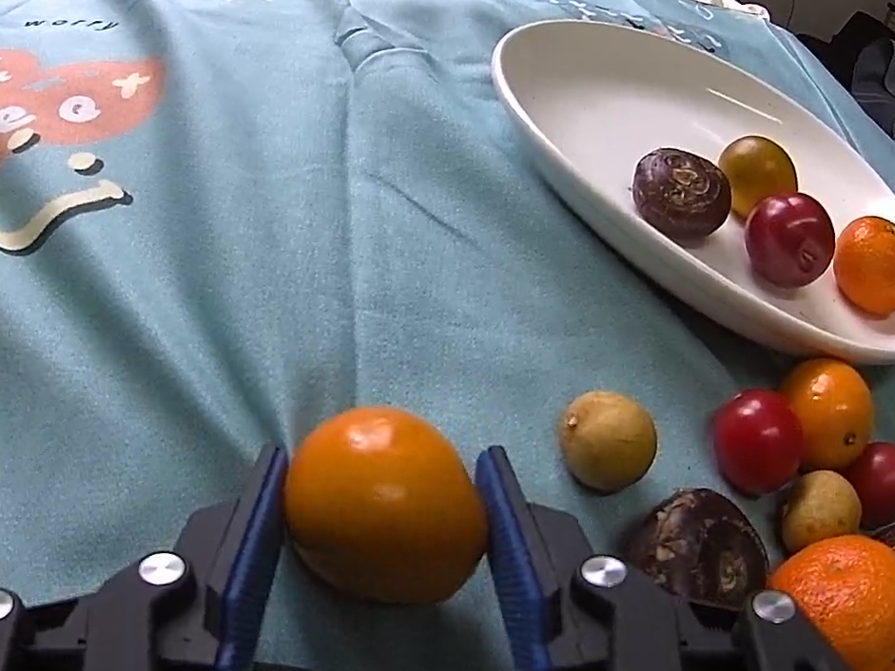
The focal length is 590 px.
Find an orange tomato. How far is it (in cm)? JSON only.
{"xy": [382, 504], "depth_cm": 9.7}
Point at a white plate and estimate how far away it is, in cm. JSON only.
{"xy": [594, 96], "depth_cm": 28.3}
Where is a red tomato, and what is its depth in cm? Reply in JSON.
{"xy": [758, 435], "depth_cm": 13.7}
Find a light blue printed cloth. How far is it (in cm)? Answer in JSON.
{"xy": [250, 199], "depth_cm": 19.4}
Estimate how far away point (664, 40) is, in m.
0.311
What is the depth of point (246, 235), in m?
0.183
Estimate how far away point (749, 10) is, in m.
0.527
